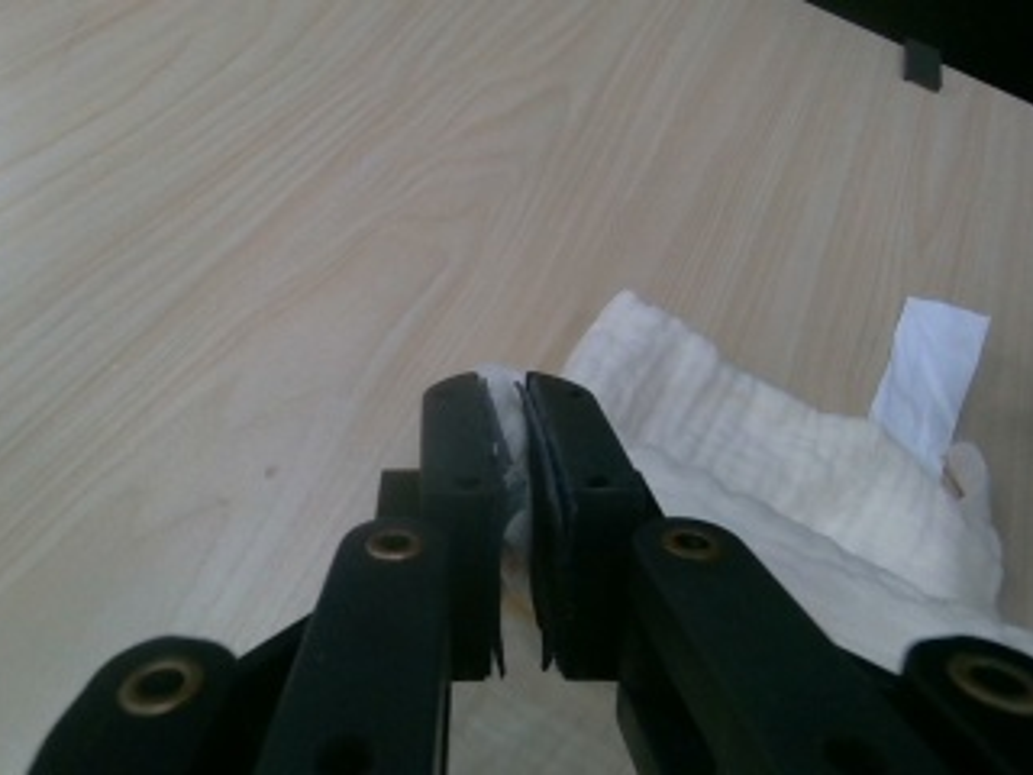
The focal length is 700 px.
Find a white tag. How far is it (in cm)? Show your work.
Pixel: (931, 366)
Endpoints: (886, 370), (965, 396)
Size in pixels = √((965 − 886)² + (396 − 370)²) = 83 px
True size ≈ 3.1 cm
Distance = focal length × true size ÷ size in pixels = 700 × 3.1 ÷ 83 = 26.1 cm
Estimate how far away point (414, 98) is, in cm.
29.1
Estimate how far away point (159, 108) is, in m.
0.259
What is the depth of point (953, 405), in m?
0.252
